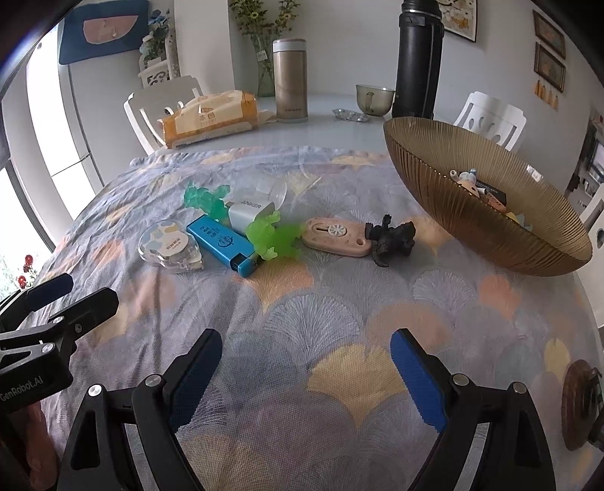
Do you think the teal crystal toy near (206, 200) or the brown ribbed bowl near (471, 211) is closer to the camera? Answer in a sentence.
When the teal crystal toy near (206, 200) and the brown ribbed bowl near (471, 211) are compared by distance to the camera, the closer is the brown ribbed bowl.
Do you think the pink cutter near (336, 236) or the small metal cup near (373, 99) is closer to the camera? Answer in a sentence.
When the pink cutter near (336, 236) and the small metal cup near (373, 99) are compared by distance to the camera, the closer is the pink cutter.
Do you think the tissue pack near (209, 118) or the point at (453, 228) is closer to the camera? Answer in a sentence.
When the tissue pack near (209, 118) and the point at (453, 228) are compared by distance to the camera, the closer is the point at (453, 228).
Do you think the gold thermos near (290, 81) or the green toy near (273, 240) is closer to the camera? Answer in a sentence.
When the gold thermos near (290, 81) and the green toy near (273, 240) are compared by distance to the camera, the closer is the green toy.
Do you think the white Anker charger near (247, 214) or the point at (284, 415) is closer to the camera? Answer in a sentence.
When the white Anker charger near (247, 214) and the point at (284, 415) are compared by distance to the camera, the closer is the point at (284, 415).
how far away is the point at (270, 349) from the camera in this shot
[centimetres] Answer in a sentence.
Measured from the camera, the point at (270, 349) is 12.8 cm away.
